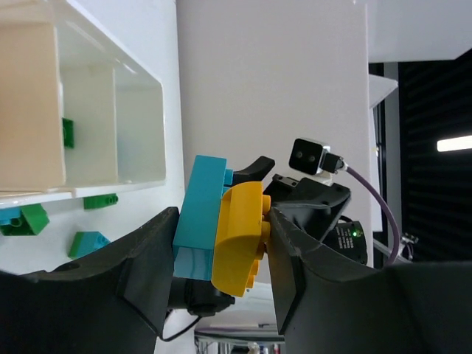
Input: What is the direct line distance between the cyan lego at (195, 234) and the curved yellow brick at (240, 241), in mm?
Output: 22
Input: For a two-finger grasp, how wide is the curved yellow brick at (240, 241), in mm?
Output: 21
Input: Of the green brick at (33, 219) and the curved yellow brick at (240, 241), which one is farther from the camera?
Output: green brick
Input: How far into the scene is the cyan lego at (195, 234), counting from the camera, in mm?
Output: 133
